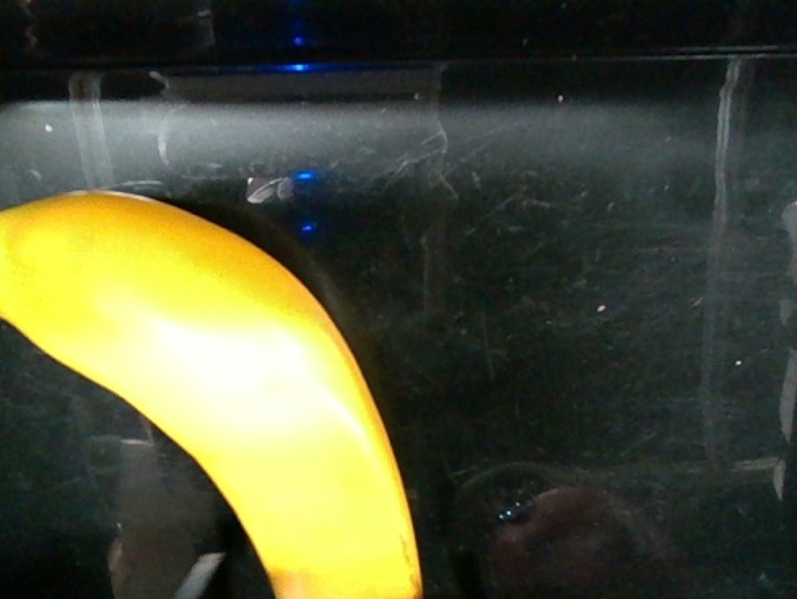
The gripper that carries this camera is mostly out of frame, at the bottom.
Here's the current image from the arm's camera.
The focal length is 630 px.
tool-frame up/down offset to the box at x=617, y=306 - up by 2.9 inches
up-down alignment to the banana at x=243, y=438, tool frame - up by 1.9 inches
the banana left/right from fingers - left by 0.6 inches
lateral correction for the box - right
